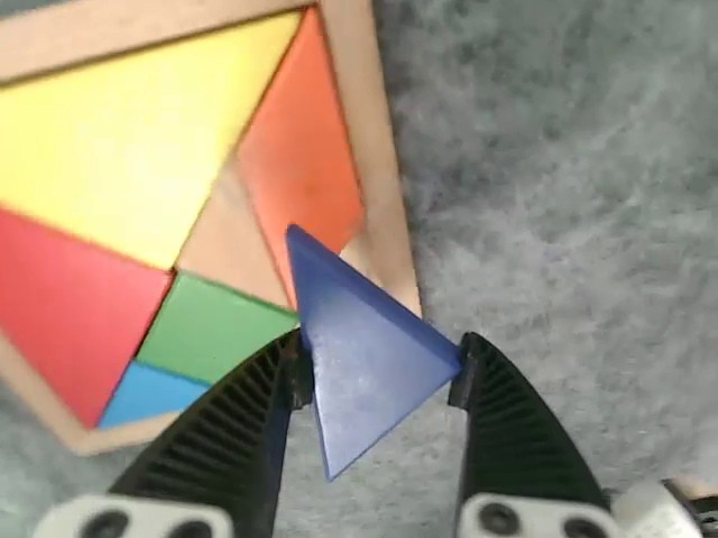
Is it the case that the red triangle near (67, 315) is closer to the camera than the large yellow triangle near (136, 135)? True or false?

False.

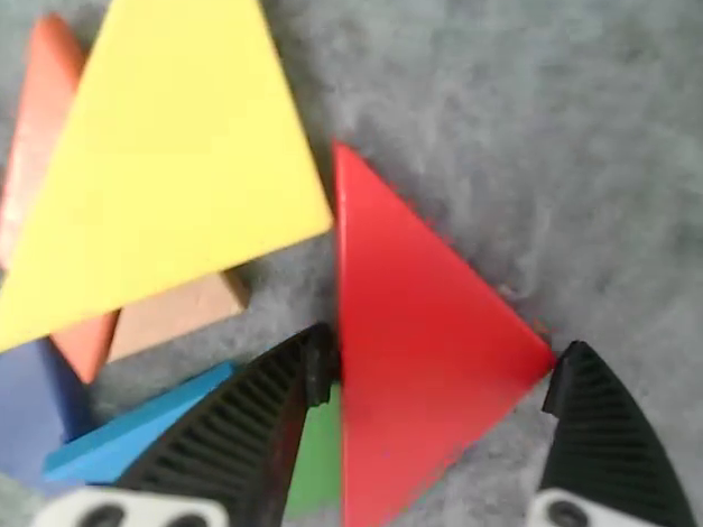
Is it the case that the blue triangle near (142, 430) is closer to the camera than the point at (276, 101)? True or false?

False.

